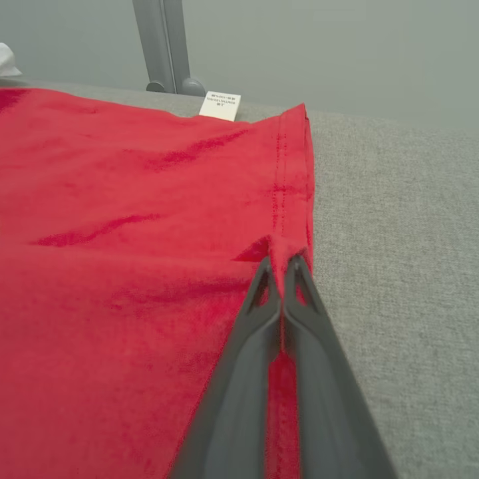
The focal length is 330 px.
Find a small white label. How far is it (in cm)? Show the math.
Pixel: (219, 104)
Edges: (203, 102), (237, 108)
Size in pixels = √((237 - 203)² + (108 - 102)²) = 35 px
True size ≈ 2.7 cm
Depth = focal length · true size / size in pixels = 330 · 2.7 / 35 = 25.5 cm
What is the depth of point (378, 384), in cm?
12.2
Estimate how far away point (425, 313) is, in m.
0.144
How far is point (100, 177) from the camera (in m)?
0.169
